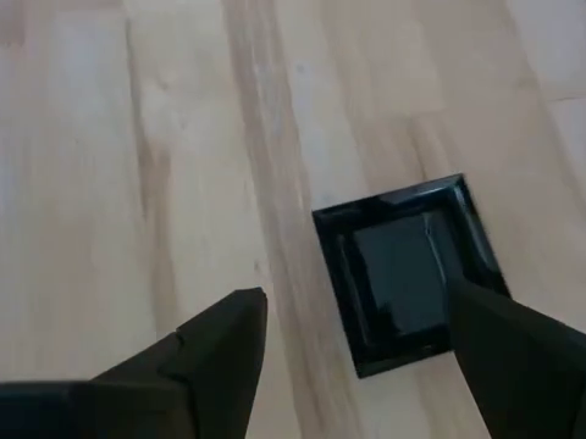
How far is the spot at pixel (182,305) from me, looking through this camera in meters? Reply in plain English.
I'd estimate 0.153 meters.
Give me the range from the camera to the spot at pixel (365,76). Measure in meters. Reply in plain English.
Around 0.175 meters.
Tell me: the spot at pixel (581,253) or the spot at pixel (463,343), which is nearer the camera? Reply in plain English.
It looks like the spot at pixel (463,343) is nearer.
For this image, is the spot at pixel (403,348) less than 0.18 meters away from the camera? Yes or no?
yes
